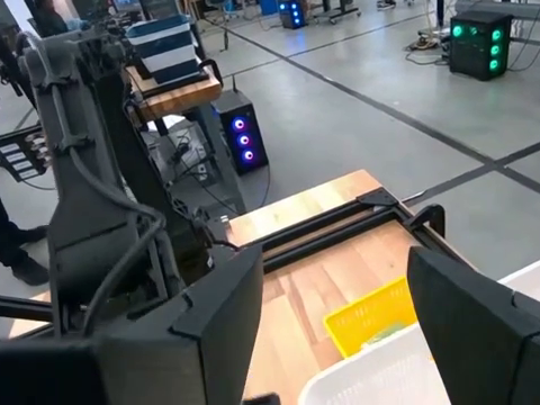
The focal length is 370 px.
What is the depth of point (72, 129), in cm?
31.3
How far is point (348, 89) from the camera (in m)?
3.55
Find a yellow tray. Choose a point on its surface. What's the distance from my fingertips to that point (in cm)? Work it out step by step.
Where the fingertips would meet: at (340, 262), depth ~ 10.9 cm
Yellow tray: at (383, 309), depth ~ 48.7 cm
Ahead = object depth - fingertip depth = 48.7 - 10.9 = 37.8 cm
Right of the fingertips ~ 9.3 cm
Down from the fingertips ~ 12.8 cm
Distance = sqrt(ahead**2 + right**2 + down**2) = sqrt(37.8**2 + 9.3**2 + 12.8**2) = 41.0 cm
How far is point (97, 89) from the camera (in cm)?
34.9
